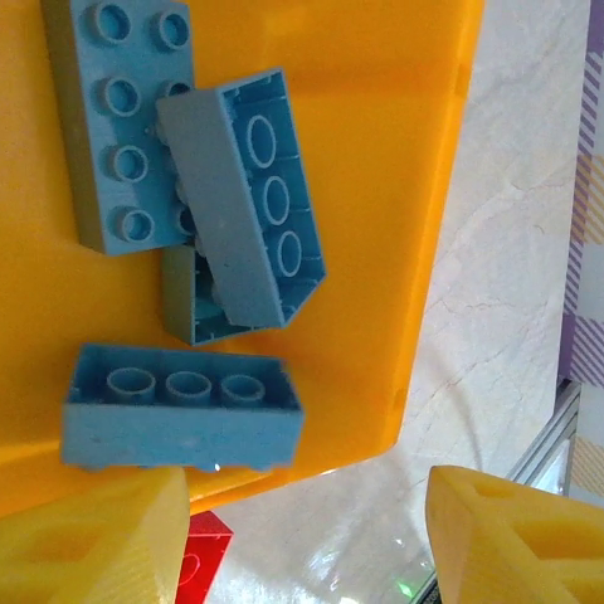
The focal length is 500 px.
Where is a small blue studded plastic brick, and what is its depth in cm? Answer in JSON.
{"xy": [147, 408], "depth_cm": 12.8}
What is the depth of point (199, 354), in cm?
15.1
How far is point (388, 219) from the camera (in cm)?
14.0
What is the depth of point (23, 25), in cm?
12.2
